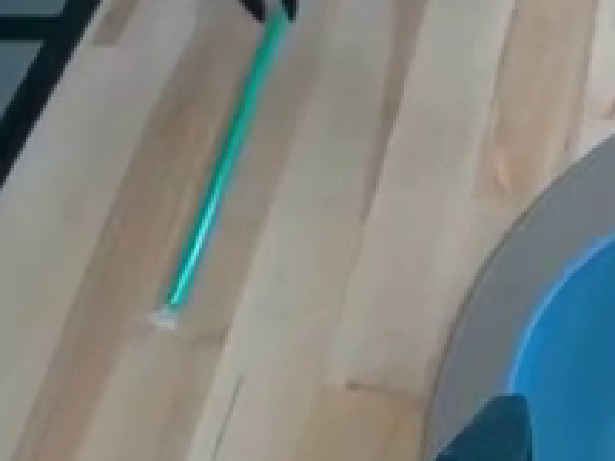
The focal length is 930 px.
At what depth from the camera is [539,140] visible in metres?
0.407

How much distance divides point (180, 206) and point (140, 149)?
0.046 meters

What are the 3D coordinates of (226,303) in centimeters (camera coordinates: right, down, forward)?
(-3.2, 3.1, 40.6)

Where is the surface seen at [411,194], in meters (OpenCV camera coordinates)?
(0.046, -0.016, 0.411)

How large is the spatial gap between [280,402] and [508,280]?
0.102 meters

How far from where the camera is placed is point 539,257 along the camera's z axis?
371mm

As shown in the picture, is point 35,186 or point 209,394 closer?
point 209,394

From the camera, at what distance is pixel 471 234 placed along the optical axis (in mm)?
389

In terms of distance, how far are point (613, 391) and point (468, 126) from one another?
16.8 cm

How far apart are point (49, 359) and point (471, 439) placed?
34.9cm

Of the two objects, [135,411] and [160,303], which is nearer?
[135,411]

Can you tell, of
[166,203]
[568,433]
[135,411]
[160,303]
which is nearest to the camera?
[568,433]

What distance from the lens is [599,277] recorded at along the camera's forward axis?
0.922ft

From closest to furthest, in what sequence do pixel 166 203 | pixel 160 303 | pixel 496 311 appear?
pixel 496 311 < pixel 160 303 < pixel 166 203

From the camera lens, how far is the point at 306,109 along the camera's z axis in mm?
460

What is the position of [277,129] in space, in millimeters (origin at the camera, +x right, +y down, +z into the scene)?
(-12, -48, 458)

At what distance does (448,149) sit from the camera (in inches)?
16.50

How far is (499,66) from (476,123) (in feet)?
0.119

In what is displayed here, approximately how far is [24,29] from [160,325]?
1.753m

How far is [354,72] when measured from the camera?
1.527 feet

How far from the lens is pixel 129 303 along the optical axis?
422mm

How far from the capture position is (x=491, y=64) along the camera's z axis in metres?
0.442
